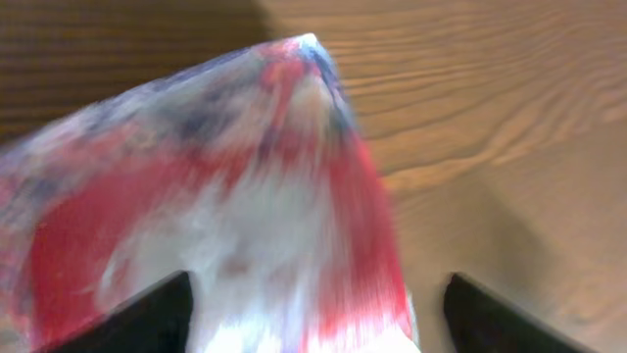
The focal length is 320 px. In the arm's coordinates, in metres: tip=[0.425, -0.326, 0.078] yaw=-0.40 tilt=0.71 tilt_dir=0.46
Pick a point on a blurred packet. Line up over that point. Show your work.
Blurred packet: pixel (226, 197)
Where the gripper would land: (236, 248)
Offset right in the image: about -0.006 m
Offset up in the image: about 0.027 m
Image right, in the arm's axes = (cos(yaw), sin(yaw)) = (cos(-0.40), sin(-0.40)) = (0.921, -0.389)
Image up, in the arm's axes = (-sin(yaw), cos(yaw)) = (0.389, 0.921)
Move = offset right * image right + offset up * image up = -0.006 * (0.921, -0.389) + 0.027 * (0.389, 0.921) = (0.005, 0.027) m
Target = tip + move = (0.425, -0.326) + (0.005, 0.027) = (0.430, -0.299) m
Length of the move = sqrt(0.005^2 + 0.027^2) = 0.027 m
Lined up before moving (within 0.02 m)? 0.027 >= 0.02, so no
